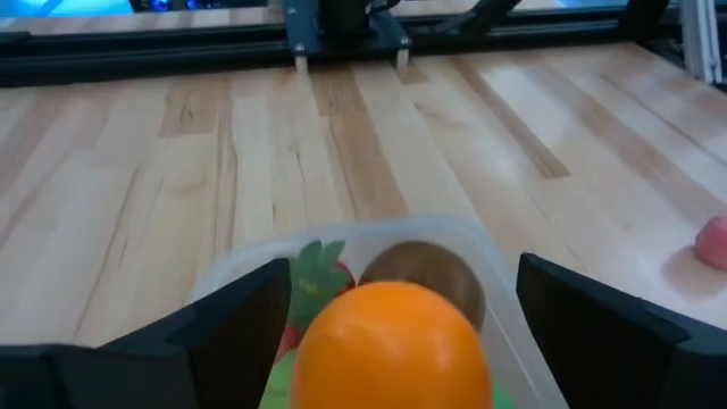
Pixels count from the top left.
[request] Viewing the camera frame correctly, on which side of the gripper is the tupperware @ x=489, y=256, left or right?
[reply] Right
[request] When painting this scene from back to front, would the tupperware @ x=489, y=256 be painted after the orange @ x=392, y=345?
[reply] No
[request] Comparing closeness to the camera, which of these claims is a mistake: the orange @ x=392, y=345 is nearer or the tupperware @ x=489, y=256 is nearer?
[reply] The tupperware is nearer
